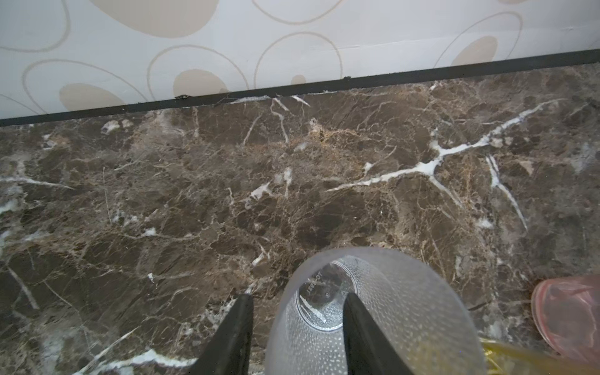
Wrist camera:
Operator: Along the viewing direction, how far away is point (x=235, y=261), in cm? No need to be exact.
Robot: 17 centimeters
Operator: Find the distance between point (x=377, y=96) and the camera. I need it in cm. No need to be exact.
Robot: 23 centimeters
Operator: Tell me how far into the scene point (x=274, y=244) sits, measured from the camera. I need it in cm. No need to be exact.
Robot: 18 centimeters
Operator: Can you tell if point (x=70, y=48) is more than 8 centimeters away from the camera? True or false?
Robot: True
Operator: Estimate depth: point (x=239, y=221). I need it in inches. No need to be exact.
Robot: 7 inches
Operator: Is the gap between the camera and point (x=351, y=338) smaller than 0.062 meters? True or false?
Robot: False
